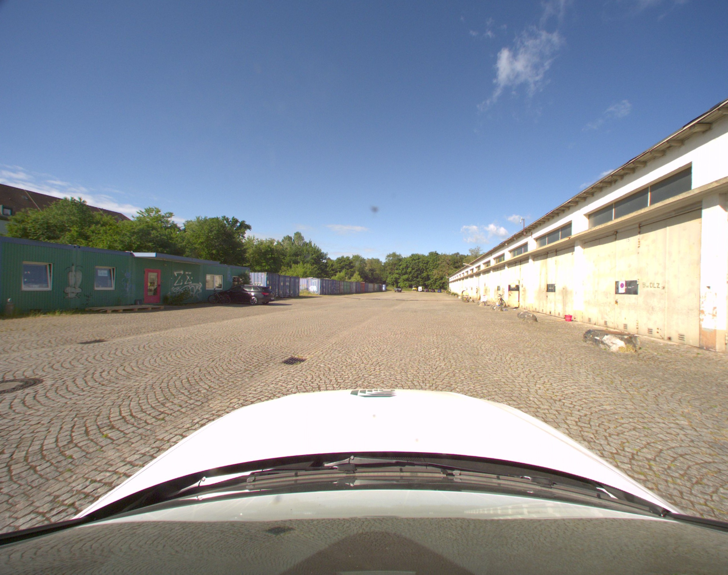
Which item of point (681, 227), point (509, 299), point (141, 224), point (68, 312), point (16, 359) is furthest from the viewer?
point (141, 224)

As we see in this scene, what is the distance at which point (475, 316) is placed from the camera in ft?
48.3

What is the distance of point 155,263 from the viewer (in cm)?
1642

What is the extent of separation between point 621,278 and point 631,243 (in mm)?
1256

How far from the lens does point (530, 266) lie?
60.6ft

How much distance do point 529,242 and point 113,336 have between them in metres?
21.9

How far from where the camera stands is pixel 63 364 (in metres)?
5.00

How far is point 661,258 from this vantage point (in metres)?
8.16

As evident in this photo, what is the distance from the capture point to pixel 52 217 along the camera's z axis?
1666 inches

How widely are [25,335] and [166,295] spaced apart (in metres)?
9.92

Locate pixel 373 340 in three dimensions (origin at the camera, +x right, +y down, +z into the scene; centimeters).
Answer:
(12, 161, 814)

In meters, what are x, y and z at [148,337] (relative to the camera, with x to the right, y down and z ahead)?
(-6.67, 1.52, 8.23)

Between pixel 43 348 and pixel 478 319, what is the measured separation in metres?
15.0

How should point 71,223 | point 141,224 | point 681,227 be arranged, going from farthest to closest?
point 71,223 → point 141,224 → point 681,227

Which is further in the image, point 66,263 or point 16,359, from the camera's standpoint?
point 66,263

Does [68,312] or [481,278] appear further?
[481,278]

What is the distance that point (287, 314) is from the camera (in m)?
14.8

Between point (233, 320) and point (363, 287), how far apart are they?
194ft

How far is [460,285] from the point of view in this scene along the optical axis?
6284 centimetres

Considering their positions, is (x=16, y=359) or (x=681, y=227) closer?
(x=16, y=359)

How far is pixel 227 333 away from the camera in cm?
869

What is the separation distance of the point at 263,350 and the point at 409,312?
1162cm

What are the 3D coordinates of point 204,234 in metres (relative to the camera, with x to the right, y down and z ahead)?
(-27.74, -8.52, 46.01)
